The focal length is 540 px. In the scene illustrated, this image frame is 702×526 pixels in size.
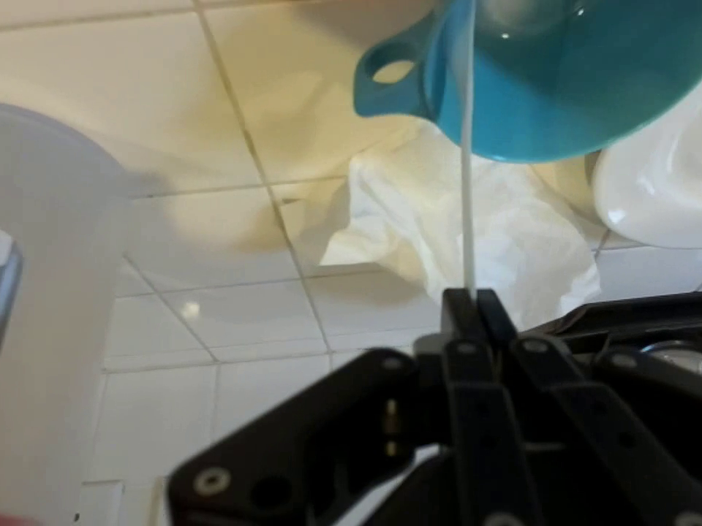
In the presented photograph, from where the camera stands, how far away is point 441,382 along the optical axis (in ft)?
0.395

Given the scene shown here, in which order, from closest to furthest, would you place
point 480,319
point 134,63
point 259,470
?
point 259,470
point 480,319
point 134,63

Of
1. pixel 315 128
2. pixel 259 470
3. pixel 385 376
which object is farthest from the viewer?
pixel 315 128

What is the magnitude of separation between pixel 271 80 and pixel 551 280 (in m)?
0.210

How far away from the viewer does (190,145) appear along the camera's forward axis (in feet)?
0.951

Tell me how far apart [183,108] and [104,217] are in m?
0.067

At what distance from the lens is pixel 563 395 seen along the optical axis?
0.100 metres

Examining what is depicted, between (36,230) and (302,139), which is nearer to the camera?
(36,230)

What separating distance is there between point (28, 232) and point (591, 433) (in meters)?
0.230

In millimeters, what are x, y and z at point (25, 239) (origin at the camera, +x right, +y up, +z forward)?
(-135, 10, 229)

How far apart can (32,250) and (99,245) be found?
0.035 metres

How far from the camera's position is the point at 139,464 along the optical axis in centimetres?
50.5

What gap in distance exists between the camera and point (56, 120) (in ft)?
0.885

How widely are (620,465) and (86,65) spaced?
0.849ft

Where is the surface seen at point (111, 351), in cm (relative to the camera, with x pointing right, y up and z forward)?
(-22.0, -8.2, 50.5)

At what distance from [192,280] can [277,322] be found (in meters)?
0.100

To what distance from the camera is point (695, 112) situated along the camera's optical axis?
0.874ft

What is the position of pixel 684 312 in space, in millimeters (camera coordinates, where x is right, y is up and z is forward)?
(296, -44, 463)

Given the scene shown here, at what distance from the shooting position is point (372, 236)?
299 mm

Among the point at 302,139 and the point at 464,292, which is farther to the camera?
the point at 302,139

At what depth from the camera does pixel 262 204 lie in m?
0.334

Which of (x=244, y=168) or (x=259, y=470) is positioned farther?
(x=244, y=168)

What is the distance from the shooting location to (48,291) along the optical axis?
228mm
